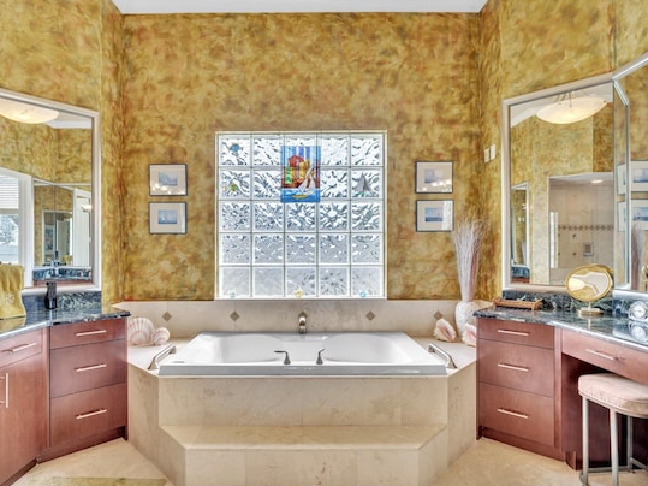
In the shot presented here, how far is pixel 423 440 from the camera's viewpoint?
2088 mm

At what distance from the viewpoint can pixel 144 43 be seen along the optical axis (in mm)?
3286

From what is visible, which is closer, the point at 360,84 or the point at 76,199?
the point at 76,199

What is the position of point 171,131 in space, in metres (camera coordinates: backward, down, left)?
(-3.30, -0.91, 1.25)

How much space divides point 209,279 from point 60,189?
1.25 metres

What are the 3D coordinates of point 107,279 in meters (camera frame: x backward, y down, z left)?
(-3.02, 0.28, 1.65)

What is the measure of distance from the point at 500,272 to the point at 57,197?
326 centimetres

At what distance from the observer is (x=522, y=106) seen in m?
3.01

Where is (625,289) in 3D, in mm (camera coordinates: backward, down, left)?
(-2550, 281, -1812)

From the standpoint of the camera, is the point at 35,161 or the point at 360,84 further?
the point at 360,84

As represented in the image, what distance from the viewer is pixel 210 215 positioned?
333cm

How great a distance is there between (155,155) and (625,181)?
330 centimetres

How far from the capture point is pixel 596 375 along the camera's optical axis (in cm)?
213

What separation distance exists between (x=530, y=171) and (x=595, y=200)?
17.4 inches

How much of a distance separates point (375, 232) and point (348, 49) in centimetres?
150

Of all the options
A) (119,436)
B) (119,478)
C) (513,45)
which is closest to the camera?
(119,478)

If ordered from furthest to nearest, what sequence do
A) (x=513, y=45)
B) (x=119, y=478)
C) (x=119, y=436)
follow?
1. (x=513, y=45)
2. (x=119, y=436)
3. (x=119, y=478)

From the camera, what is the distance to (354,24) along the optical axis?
3.36 meters

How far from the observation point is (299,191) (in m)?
3.40

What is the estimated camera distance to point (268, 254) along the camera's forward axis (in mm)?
3418

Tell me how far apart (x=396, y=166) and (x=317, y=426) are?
210 centimetres

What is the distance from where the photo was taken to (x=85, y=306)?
2878mm

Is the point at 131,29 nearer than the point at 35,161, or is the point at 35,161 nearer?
the point at 35,161
